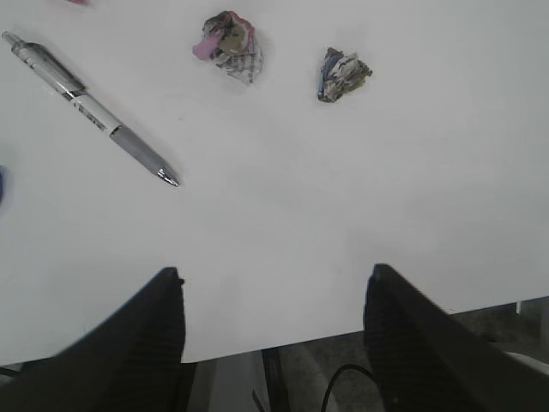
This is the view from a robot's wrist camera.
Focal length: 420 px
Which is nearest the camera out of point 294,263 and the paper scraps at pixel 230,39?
The paper scraps at pixel 230,39
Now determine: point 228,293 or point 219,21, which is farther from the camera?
Point 228,293
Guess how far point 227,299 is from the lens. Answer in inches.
12.3 in
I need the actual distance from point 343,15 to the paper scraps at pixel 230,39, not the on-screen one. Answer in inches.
3.3 in
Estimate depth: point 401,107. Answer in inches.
11.7 in
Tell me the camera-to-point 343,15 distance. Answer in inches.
11.4 in
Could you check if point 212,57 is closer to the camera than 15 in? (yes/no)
Yes
